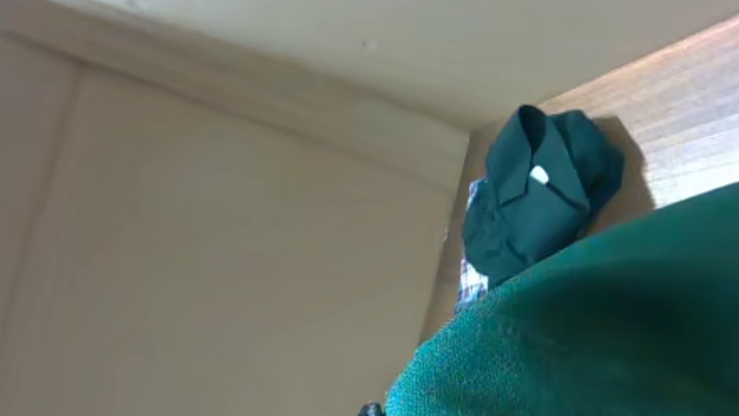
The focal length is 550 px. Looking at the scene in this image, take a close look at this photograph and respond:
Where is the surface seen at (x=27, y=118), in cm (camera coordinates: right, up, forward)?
(-49.6, 13.0, 83.0)

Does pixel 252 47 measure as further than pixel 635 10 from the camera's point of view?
Yes

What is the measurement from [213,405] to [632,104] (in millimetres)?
737

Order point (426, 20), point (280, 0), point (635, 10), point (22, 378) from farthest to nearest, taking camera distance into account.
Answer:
point (22, 378) → point (280, 0) → point (426, 20) → point (635, 10)

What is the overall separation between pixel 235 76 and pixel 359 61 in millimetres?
214

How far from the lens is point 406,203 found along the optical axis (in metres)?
0.951

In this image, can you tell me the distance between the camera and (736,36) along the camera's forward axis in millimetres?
469

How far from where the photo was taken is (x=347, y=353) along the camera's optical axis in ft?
2.990

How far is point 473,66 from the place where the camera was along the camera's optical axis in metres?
0.722

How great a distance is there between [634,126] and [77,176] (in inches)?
30.37

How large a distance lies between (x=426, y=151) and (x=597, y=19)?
0.437 m

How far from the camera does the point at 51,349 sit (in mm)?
822

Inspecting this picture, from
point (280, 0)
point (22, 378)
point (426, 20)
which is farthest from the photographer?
point (22, 378)

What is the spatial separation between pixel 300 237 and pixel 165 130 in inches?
10.58

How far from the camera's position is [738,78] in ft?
1.486

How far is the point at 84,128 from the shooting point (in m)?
0.851

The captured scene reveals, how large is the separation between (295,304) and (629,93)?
23.17 inches

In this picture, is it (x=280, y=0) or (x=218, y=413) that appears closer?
(x=280, y=0)

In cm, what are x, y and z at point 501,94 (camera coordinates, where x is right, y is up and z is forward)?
(19.4, 16.4, 78.5)

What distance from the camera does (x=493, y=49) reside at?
66.8 cm

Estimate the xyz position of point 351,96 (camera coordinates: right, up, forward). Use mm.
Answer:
(-28, 186, 925)

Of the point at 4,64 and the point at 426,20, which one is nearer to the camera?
the point at 426,20

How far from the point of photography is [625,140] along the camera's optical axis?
573 millimetres
